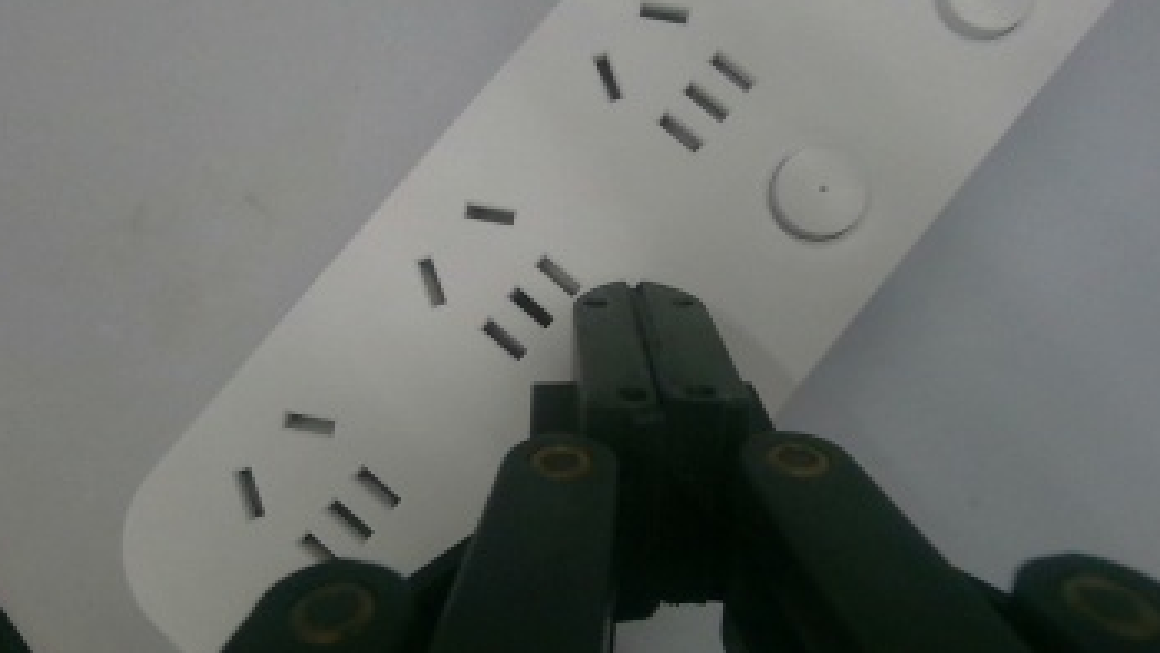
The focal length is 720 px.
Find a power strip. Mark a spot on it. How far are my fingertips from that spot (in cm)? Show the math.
Where the fingertips would meet: pixel (609, 339), depth ≈ 11.2 cm
Power strip: pixel (740, 117), depth ≈ 11.2 cm
Forward = object depth - fingertip depth = 11.2 - 11.2 = 0.0 cm
Right of the fingertips ≈ 2.0 cm
Down from the fingertips ≈ -3.5 cm
Distance = √(forward² + right² + down²) = √(0.0² + 2.0² + (-3.5)²) = 4.0 cm
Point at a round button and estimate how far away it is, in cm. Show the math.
Position in the image: (820, 187)
Edge pixels: (770, 195), (866, 195)
Span in the image = 866 - 770 = 96 px
Actual span ≈ 1.5 cm
Depth = focal length · actual span / span in the image = 720 · 1.5 / 96 = 11.2 cm
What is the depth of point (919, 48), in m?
0.11
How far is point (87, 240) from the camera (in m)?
0.14
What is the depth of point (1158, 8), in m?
0.15
